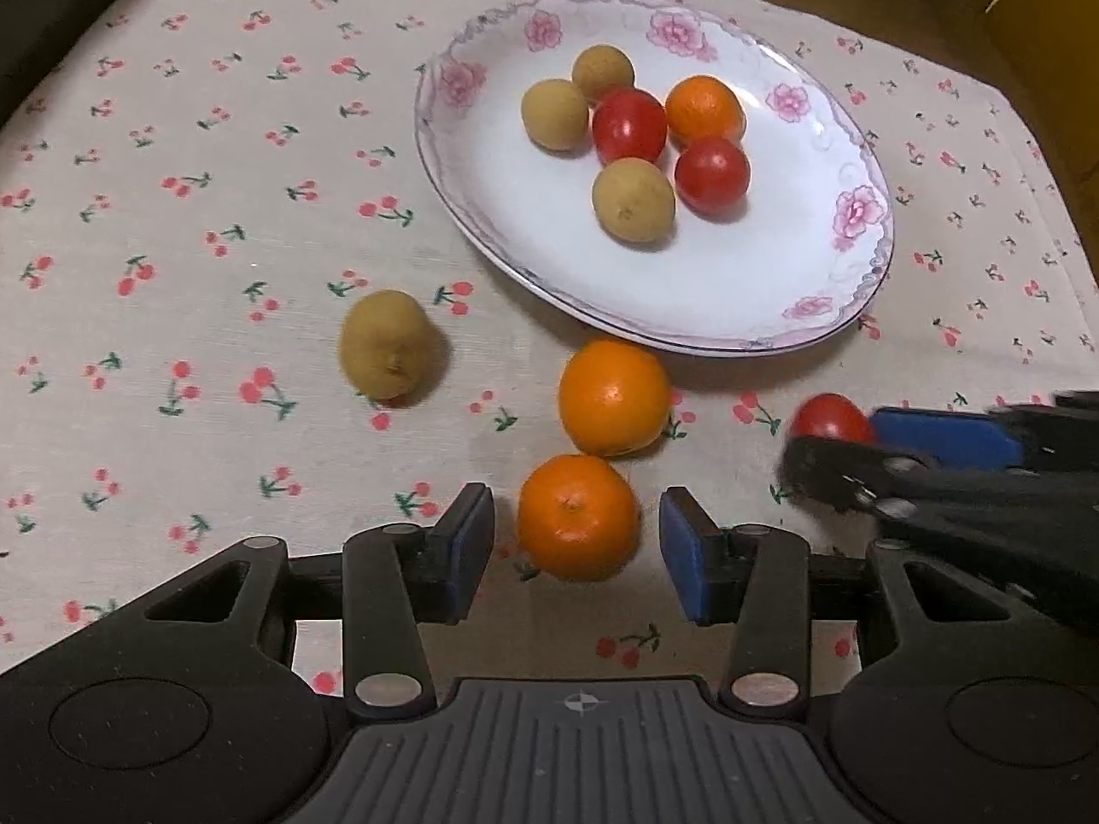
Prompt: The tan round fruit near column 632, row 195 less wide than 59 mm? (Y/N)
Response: Y

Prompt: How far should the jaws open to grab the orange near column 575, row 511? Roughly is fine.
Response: Approximately 33 mm.

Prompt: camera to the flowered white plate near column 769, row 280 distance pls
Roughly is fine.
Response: Somewhere near 236 mm.

